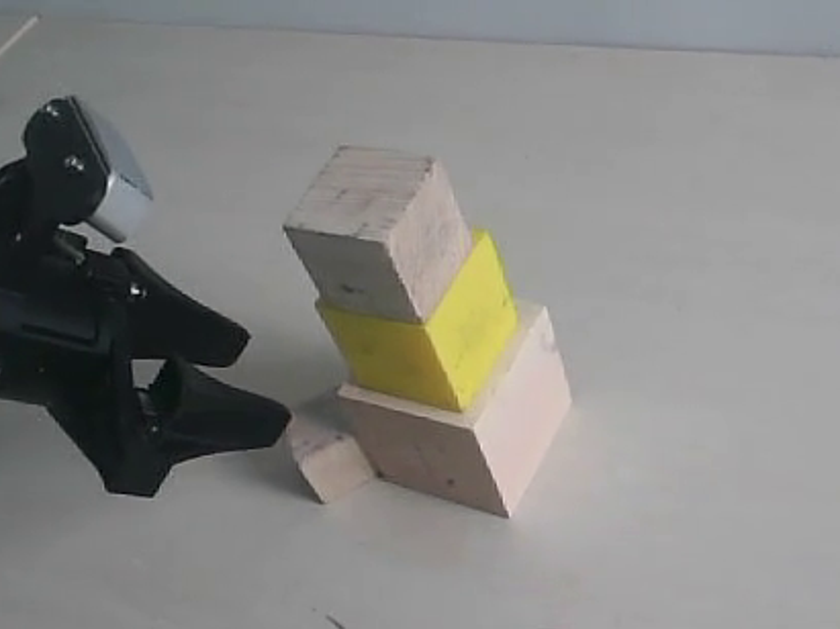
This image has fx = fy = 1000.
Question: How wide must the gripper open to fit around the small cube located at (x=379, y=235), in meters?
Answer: ~0.069 meters

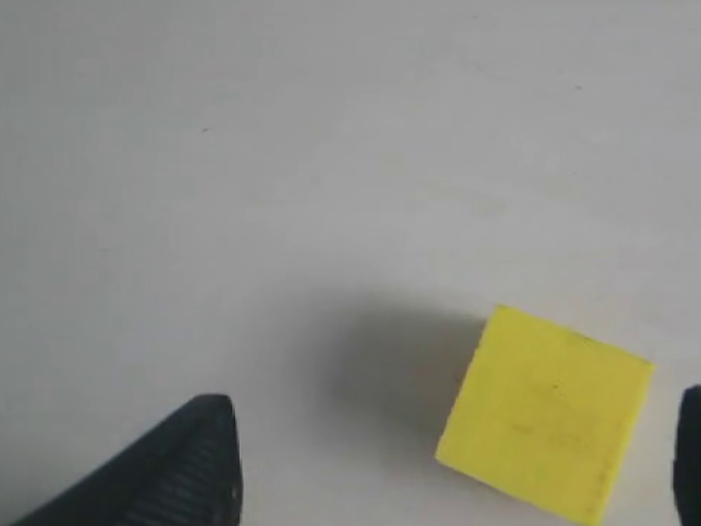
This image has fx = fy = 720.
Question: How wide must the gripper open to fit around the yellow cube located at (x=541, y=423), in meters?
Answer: ~0.059 meters

